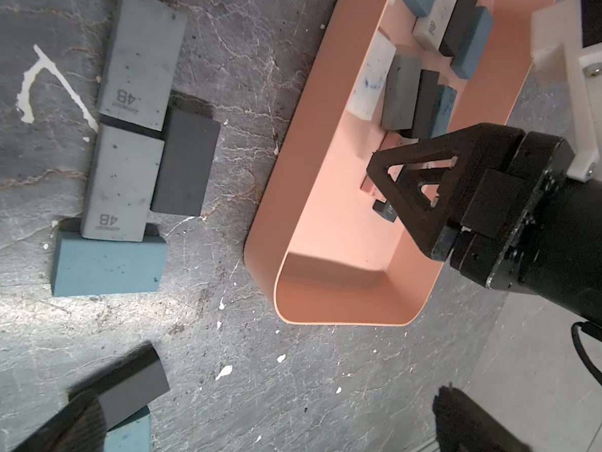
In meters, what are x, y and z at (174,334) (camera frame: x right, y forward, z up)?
(-0.072, 0.188, -0.057)

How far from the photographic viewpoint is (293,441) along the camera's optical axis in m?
0.32

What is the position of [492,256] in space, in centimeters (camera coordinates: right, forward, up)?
(7.9, 15.0, -1.2)

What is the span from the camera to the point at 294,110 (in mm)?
193

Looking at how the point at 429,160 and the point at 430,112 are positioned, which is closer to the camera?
the point at 429,160

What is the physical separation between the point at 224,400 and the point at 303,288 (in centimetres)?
9.2

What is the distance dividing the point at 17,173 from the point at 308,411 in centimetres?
28.8

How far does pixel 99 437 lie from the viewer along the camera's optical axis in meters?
0.09

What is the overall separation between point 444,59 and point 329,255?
0.546 ft

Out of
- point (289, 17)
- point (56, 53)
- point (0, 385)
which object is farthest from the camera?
point (289, 17)

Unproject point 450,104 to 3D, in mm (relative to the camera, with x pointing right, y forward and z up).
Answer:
(117, 279, 90)

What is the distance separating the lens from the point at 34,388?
0.477 feet

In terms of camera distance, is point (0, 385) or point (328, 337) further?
point (328, 337)

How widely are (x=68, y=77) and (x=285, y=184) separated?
0.343 ft

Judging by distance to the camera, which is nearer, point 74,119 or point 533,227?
point 74,119

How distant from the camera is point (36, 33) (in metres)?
0.11

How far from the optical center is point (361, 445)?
43.1 cm

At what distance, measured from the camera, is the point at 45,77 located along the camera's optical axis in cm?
11.3

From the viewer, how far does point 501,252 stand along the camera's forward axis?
0.15 m

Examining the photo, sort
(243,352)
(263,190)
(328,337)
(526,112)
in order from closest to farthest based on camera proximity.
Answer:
(263,190) → (243,352) → (328,337) → (526,112)

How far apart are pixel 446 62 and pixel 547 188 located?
0.16 m

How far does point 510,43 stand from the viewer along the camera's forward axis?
0.949ft

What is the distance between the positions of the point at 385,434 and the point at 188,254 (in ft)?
1.38
